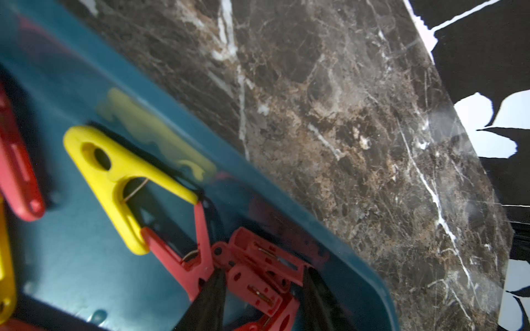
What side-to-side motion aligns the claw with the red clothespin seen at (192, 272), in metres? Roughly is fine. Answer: My estimate is 0.04 m to the left.
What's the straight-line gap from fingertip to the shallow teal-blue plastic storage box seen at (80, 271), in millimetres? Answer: It measures 85 mm.
